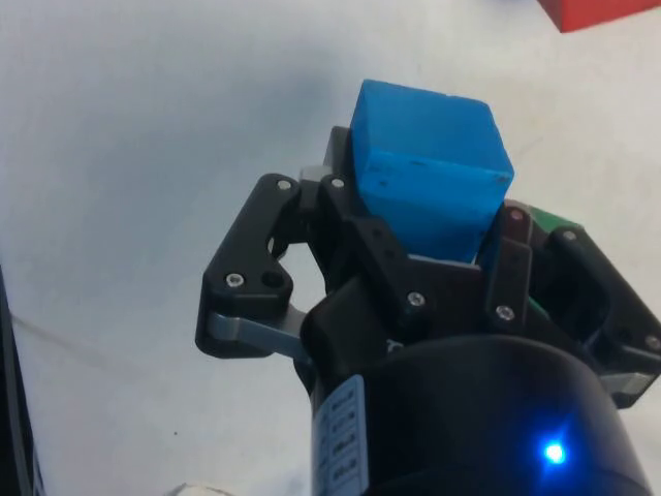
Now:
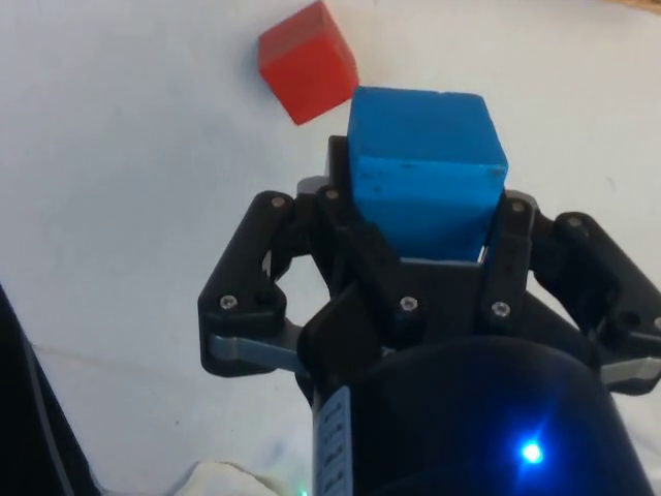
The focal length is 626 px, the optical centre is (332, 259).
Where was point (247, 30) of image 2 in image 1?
out of view
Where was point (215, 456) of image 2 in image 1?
[209, 483]
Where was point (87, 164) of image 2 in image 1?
[181, 42]
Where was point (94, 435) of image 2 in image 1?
[59, 434]
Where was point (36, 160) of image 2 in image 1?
[105, 17]
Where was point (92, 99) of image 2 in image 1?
out of view
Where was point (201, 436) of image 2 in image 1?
[201, 456]
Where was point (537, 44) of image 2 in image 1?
out of view
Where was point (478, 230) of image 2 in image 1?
moved
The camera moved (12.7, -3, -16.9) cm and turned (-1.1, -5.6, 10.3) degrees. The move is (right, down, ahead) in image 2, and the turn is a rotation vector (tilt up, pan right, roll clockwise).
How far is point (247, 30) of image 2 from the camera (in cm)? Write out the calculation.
In image 1: out of view, so can't triangulate
Estimated depth ≈ 42.8 cm
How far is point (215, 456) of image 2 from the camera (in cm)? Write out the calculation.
In image 1: (209, 483)
Lens distortion: small
Corrected for the turn = (209, 483) rotated by (1.1, 5.6, -10.3) degrees = (312, 480)
Shift in x = 312 − 215 = 97 px
Pixels from centre = 312 − 332 = -20 px
Depth = (focal length × move right − pixels from centre × move ahead) / shift = (626 × 12.7 − (-20) × (-16.9)) / 97 = (7950.2 − 338) / 97 = 7612.2 / 97 = 78.5 cm
